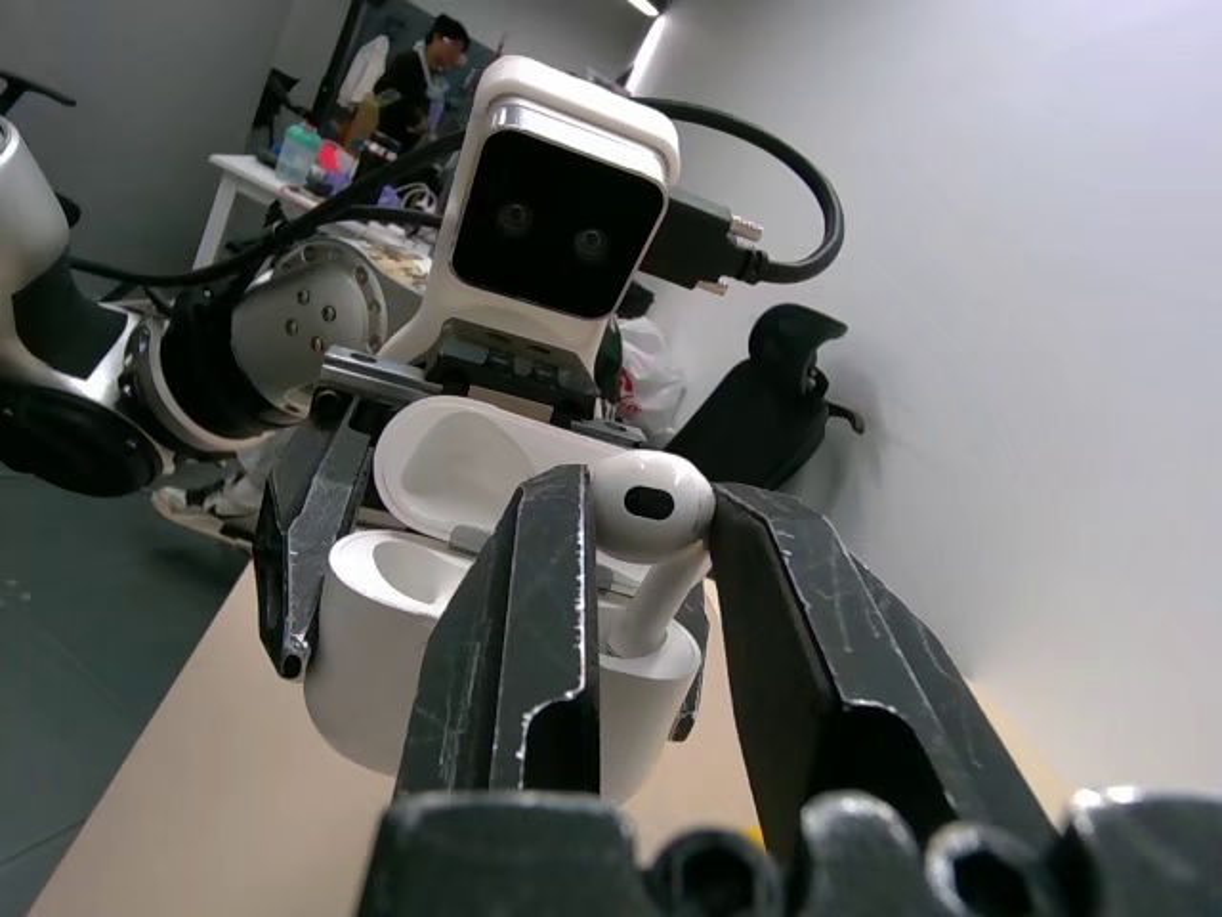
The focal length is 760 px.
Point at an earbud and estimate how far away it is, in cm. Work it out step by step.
Position in the image: (655, 501)
Edges: (610, 554), (707, 554)
Size in pixels = 707 - 610 = 97 px
Actual size ≈ 1.3 cm
Depth = focal length · actual size / size in pixels = 760 · 1.3 / 97 = 10.2 cm
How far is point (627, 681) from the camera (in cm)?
10.7
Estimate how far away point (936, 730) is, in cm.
5.9
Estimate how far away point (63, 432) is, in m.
0.286
